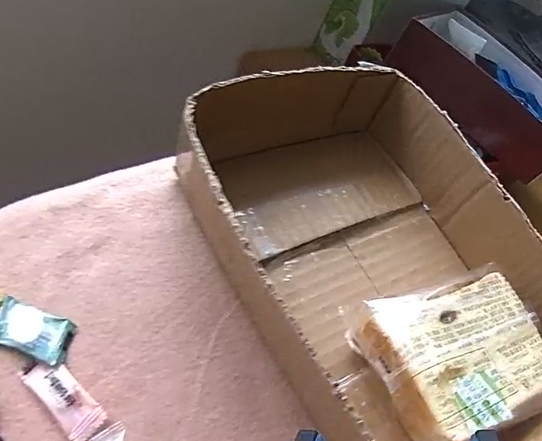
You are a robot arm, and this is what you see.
Q1. Find the depth of the pink cloth at column 97, row 239. A rough figure will do. Answer in a sentence.
A1. Looking through the camera, the pink cloth at column 97, row 239 is about 265 mm away.

Q2. Estimate how far from the lens the cardboard box at column 222, row 223 is. A rough figure will do. Answer in a sentence.
A2. In camera coordinates, the cardboard box at column 222, row 223 has a depth of 227 mm.

Q3. Report the depth value at the wrapped bread pack at column 460, row 360. A rough figure will do. Answer in a sentence.
A3. The range from the camera to the wrapped bread pack at column 460, row 360 is 225 mm.

Q4. Please report the distance between the lens and the surface at column 256, row 94. A rough figure will do. Answer in a sentence.
A4. The distance from the camera to the surface at column 256, row 94 comes out to 287 mm.

Q5. The surface at column 509, row 257 — depth? A rough figure will do. Answer in a sentence.
A5. The distance between the lens and the surface at column 509, row 257 is 283 mm.

Q6. Distance of the surface at column 483, row 225 from the lens? A rough figure will do. Answer in a sentence.
A6. Relative to the camera, the surface at column 483, row 225 sits at a depth of 297 mm.

